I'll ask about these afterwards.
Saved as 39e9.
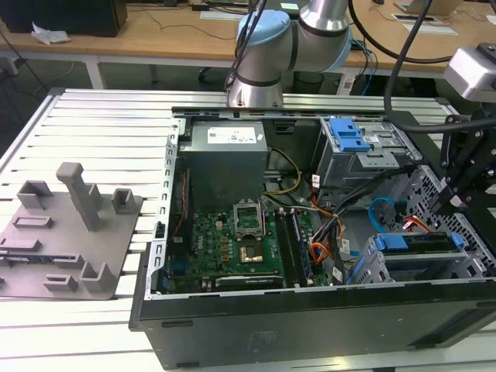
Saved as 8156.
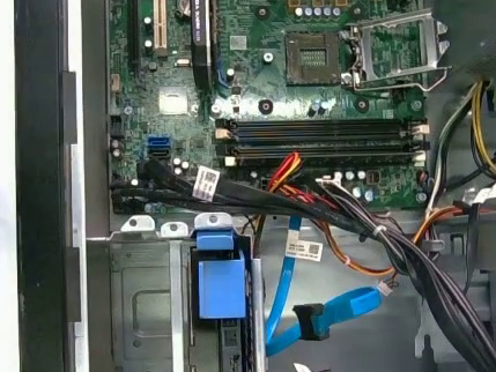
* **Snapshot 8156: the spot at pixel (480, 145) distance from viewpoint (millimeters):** 349
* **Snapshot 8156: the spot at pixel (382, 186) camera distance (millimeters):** 367
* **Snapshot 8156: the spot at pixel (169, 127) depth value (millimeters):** 360
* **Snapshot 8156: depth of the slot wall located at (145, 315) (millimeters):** 354
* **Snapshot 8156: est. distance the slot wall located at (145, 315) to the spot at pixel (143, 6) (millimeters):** 243
